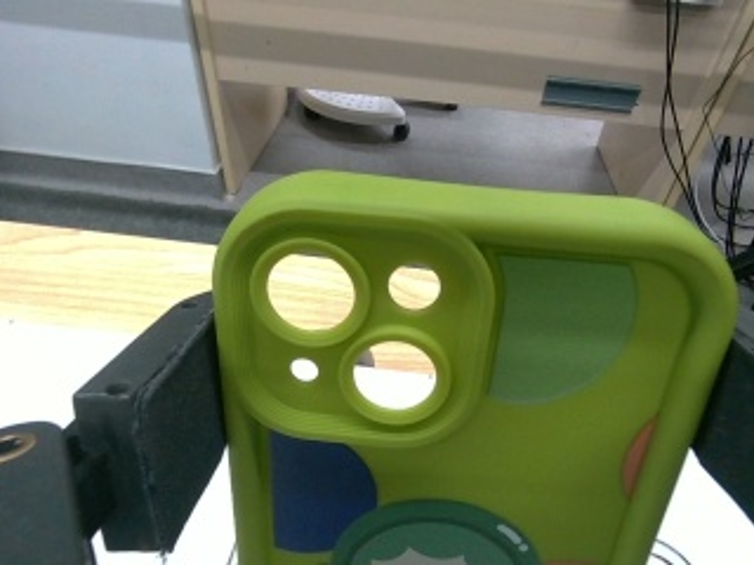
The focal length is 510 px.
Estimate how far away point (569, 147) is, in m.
1.828
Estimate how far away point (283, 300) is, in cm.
29.7
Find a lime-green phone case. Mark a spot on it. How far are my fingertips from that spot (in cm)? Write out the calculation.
Where the fingertips would meet: at (444, 311), depth ~ 11.2 cm
Lime-green phone case: at (507, 464), depth ~ 8.7 cm
Forward = object depth - fingertip depth = 8.7 - 11.2 = -2.5 cm
Right of the fingertips ~ 0.9 cm
Down from the fingertips ~ 2.5 cm
Distance = sqrt(forward**2 + right**2 + down**2) = sqrt((-2.5)**2 + 0.9**2 + 2.5**2) = 3.6 cm
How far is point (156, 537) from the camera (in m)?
0.069
